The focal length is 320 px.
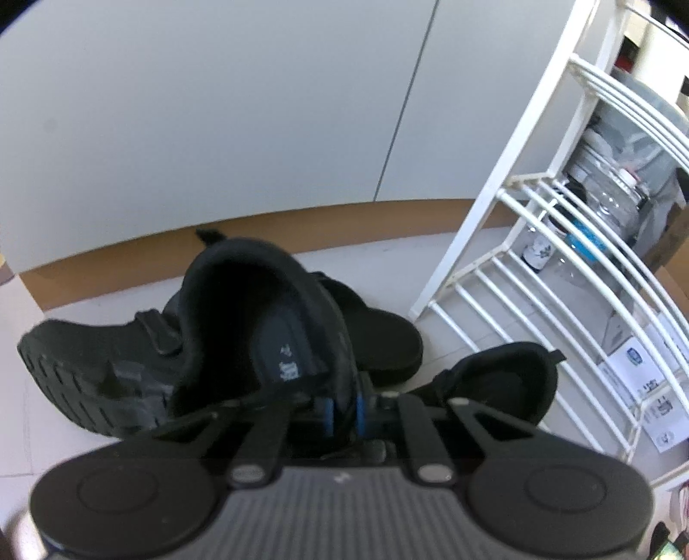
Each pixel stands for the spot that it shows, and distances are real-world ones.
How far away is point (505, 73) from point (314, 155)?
0.878 ft

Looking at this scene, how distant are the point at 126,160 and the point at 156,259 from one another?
0.134 m

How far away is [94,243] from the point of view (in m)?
0.251

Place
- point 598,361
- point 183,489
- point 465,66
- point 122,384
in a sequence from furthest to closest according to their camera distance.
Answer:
1. point 598,361
2. point 465,66
3. point 122,384
4. point 183,489

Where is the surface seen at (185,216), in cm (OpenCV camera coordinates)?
(-16.0, -8.8, 28.7)

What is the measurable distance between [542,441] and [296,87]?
29.2 cm

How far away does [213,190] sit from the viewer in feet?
0.917

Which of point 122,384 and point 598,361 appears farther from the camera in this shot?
point 598,361

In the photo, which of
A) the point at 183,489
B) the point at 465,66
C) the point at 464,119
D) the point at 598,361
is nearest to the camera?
the point at 183,489

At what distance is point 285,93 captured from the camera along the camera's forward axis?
231mm

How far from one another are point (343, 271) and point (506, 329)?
244mm

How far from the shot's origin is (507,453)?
5.9 centimetres

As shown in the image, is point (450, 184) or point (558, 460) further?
point (450, 184)

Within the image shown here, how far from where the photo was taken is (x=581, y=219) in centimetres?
29.7

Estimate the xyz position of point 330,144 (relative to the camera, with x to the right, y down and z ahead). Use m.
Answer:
(-0.013, -0.161, 0.293)

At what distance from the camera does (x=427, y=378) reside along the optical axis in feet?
1.118

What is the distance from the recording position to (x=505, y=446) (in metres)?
0.062

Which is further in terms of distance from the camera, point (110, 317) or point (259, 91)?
point (110, 317)

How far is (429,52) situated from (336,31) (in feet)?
0.338

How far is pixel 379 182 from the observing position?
0.364 meters

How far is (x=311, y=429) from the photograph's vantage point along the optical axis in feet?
0.289

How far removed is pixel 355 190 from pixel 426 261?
0.169 meters

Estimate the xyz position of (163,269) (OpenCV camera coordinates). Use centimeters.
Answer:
(-21.2, -4.1, 33.4)
